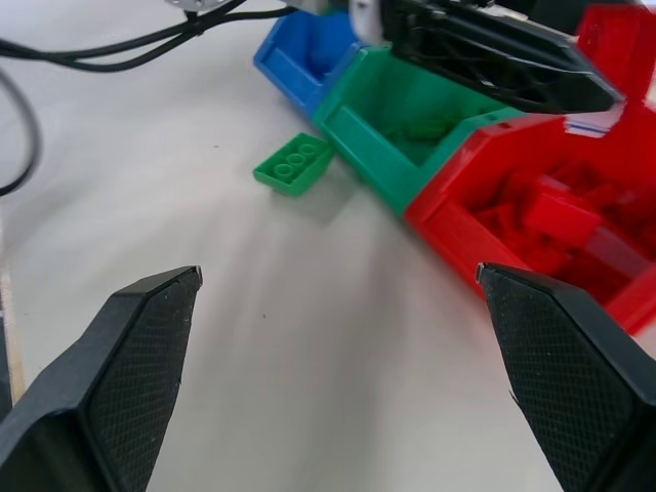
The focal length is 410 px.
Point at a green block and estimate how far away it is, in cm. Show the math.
Location: (294, 168)
Endpoints: (282, 148), (311, 185)
Size in the image = sqrt((311 - 282)^2 + (185 - 148)^2) = 47 px
Actual size ≈ 3.5 cm
Depth = focal length * actual size / size in the image = 410 * 3.5 / 47 = 30.5 cm
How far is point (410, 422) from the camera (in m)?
0.185
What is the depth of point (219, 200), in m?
0.282
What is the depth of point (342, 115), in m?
0.292
